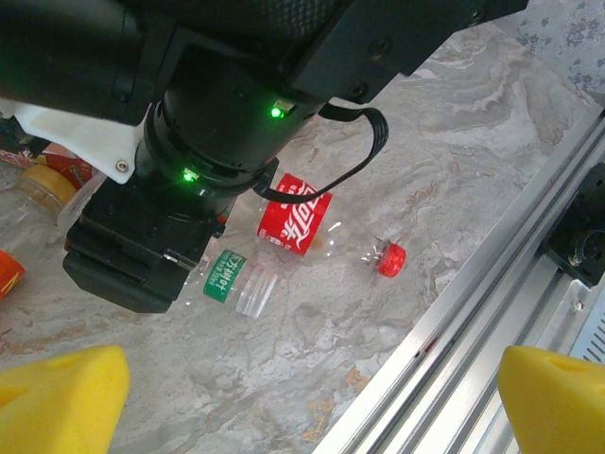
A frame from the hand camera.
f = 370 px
Need the left-right offset of the red cap near 389,258 wrt the fingertips. Answer: right 6.8 cm
left or right for the red-labelled bottle near 295,216 Answer: left
how much further does the gripper need to advance to be level with the green-labelled bottle near 232,277 Answer: about 16.4 cm
gripper axis vs the green-labelled bottle near 232,277: inside 4 cm? Answer: no
